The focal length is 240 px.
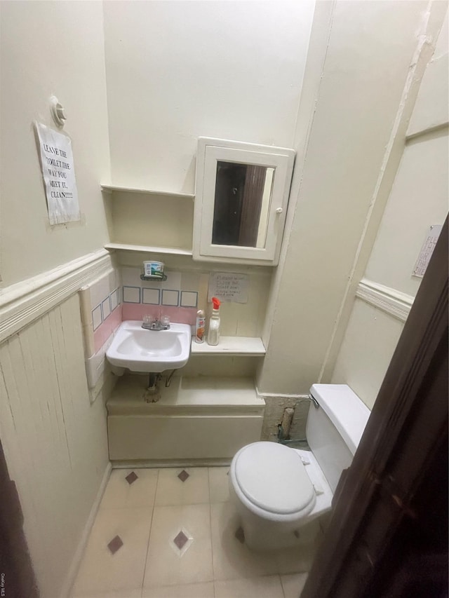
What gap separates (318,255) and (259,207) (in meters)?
0.38

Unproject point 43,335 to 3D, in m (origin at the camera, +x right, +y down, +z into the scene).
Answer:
(-0.54, 0.11, 0.73)

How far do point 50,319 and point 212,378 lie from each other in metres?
1.06

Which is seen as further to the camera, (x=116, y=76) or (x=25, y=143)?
(x=116, y=76)

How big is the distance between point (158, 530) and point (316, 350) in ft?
3.94

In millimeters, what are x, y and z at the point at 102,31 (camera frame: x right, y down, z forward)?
(-512, -1128, 1025)

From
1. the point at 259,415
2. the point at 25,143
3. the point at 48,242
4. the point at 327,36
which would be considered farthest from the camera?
the point at 259,415

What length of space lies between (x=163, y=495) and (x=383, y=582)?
1338mm

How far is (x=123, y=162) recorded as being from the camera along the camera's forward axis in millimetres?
1206

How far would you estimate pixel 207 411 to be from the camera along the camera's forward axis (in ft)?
4.62

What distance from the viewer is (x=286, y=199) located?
1198mm

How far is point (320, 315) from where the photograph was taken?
50.5 inches

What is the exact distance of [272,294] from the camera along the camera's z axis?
1.36 meters

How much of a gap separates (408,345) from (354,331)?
3.21 feet

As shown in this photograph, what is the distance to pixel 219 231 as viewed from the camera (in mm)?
1253

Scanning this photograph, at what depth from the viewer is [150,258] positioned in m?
1.36

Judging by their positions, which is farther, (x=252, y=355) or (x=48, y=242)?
(x=252, y=355)

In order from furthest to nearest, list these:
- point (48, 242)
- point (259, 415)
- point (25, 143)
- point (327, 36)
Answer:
point (259, 415)
point (327, 36)
point (48, 242)
point (25, 143)

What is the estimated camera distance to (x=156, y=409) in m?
1.36

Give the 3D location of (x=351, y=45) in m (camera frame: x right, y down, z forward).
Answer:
(0.48, -0.96, 0.92)

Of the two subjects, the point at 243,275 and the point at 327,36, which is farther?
the point at 243,275

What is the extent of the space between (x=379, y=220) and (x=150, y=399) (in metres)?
1.47

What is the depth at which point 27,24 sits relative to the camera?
61 cm
